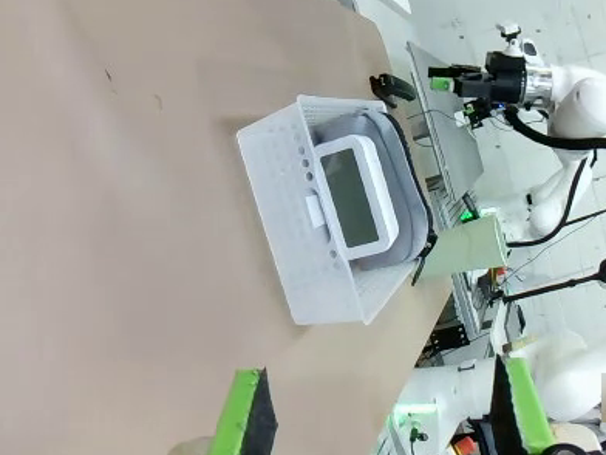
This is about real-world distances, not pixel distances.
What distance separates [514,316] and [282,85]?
86.89 inches

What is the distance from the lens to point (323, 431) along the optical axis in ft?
1.728

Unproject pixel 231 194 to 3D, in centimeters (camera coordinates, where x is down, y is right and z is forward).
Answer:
(-2.9, -6.3, 48.6)

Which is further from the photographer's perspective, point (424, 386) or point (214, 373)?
point (424, 386)

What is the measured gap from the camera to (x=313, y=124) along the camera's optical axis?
25.36 inches

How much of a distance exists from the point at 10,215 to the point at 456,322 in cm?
204.6

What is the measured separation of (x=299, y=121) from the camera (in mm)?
480

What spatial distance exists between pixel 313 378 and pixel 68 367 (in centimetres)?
29.2

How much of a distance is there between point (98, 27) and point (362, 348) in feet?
1.522

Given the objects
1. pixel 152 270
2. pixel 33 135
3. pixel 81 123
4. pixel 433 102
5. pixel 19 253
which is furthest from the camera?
pixel 433 102

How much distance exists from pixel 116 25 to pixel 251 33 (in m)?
0.227

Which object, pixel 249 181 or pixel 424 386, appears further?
pixel 424 386

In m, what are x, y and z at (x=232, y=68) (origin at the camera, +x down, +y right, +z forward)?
(-0.156, -0.071, 0.537)

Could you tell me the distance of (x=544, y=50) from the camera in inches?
110.77

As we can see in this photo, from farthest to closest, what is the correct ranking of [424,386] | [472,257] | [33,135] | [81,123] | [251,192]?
[424,386] > [472,257] > [251,192] > [81,123] > [33,135]

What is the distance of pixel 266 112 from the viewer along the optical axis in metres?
0.580

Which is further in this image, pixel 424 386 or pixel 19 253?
pixel 424 386

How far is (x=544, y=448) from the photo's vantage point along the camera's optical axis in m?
0.094

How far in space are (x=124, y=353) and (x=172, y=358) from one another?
0.045 meters

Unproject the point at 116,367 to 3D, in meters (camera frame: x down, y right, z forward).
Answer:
(0.085, -0.115, 0.324)

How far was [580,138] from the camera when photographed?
870 millimetres

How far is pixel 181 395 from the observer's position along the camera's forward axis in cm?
37.0

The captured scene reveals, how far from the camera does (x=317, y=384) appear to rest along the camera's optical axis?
543 mm
